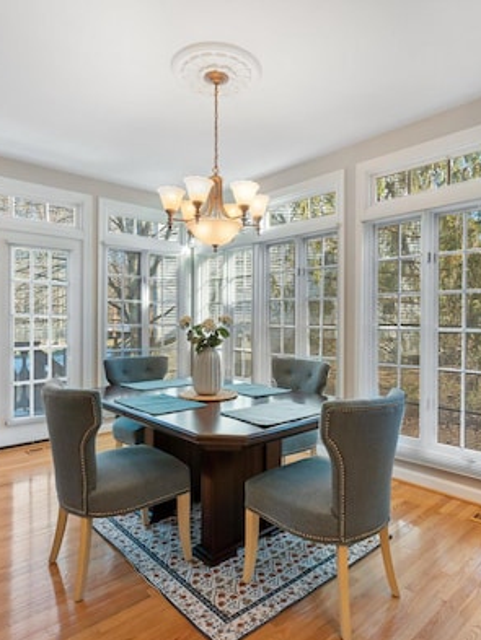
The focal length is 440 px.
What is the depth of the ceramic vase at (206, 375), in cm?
262.7
